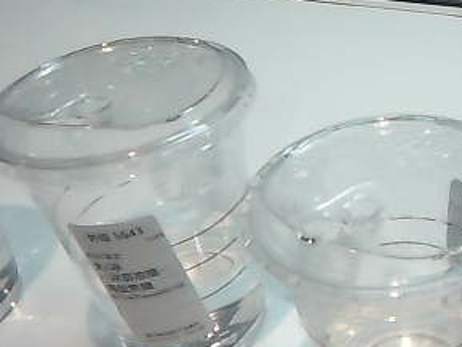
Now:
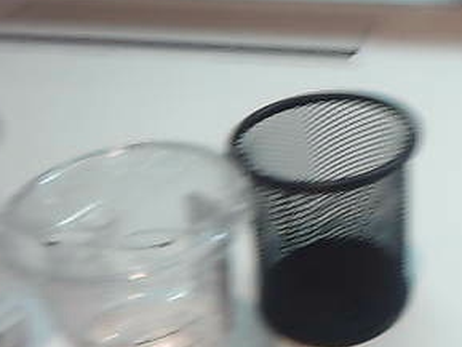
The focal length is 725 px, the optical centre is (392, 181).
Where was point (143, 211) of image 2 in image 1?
[409, 202]
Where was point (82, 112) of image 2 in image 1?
[323, 67]
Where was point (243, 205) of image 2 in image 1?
out of view
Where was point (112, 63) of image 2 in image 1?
[355, 16]
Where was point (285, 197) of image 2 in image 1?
out of view
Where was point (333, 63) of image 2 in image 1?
out of view
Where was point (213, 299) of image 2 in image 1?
out of view
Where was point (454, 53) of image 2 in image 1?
out of view
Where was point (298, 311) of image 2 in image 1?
out of view
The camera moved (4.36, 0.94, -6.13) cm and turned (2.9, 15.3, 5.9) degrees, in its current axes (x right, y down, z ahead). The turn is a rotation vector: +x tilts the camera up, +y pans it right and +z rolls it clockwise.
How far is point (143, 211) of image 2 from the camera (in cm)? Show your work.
Match in image 1: (409, 202)
Lens distortion: small
With the camera's turn undone = (409, 202) rotated by (-2.9, -15.3, -5.9) degrees = (216, 248)
Disparity in x = 216 - 143 = 73 px
Pixels from centre = 216 - 392 = -176 px
Depth = (focal length * move right - pixels from centre * move ahead) / disparity = (725 * 4.36 - (-176) * (-6.13)) / 73 = (3161 - 1078.88) / 73 = 2082.12 / 73 = 28.5 cm
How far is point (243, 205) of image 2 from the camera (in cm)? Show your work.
Match in image 1: out of view, so can't triangulate
Depth by eye ≈ 28.9 cm
